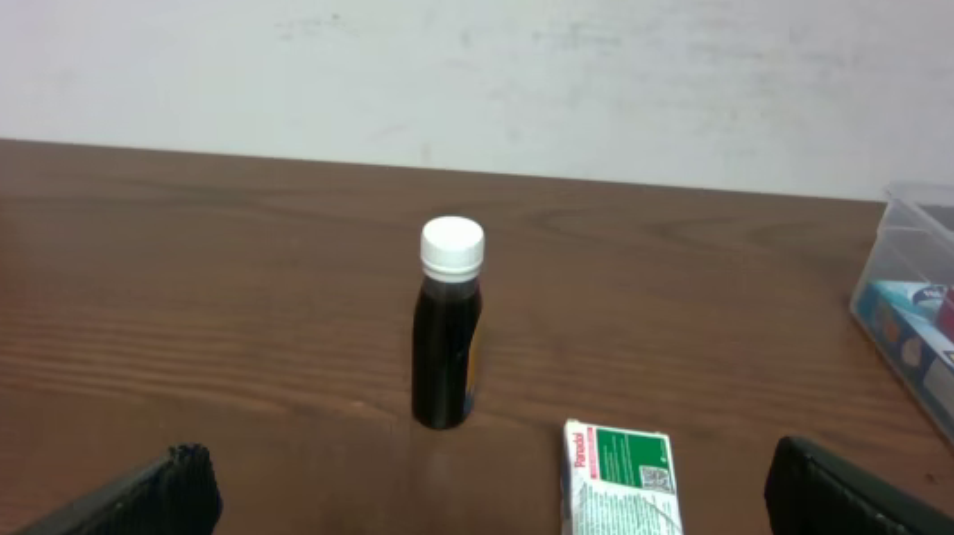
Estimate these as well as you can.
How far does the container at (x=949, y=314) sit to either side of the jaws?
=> right 28.1 cm
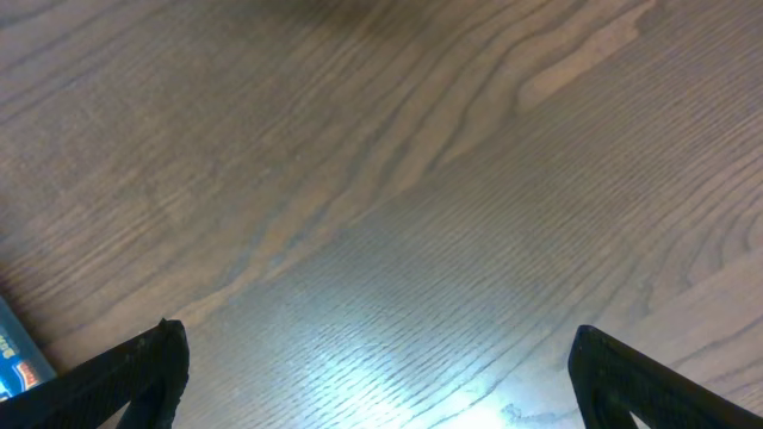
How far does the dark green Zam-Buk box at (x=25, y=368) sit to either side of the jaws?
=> left 24.4 cm
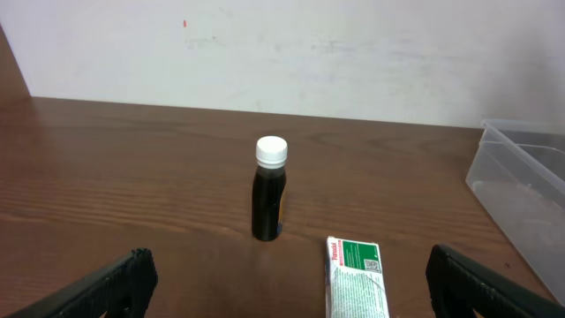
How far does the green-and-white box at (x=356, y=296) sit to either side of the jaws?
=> right 5.9 cm
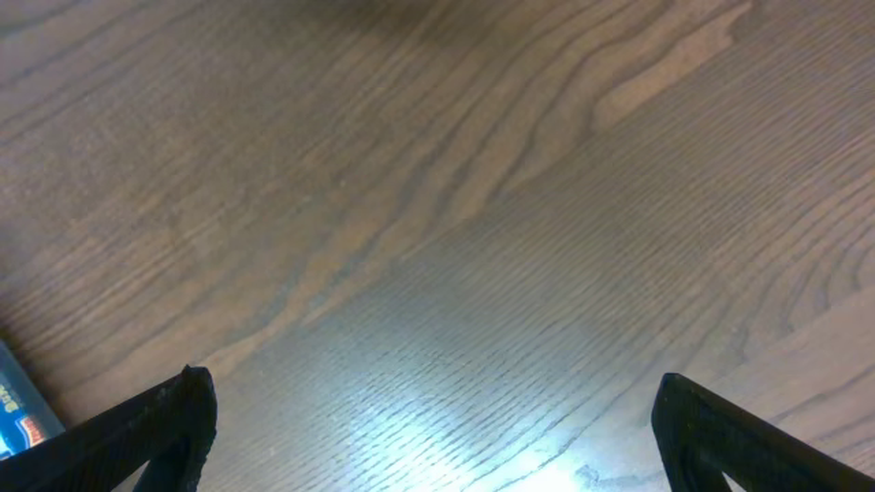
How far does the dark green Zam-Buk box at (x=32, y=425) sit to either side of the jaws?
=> left 24.3 cm
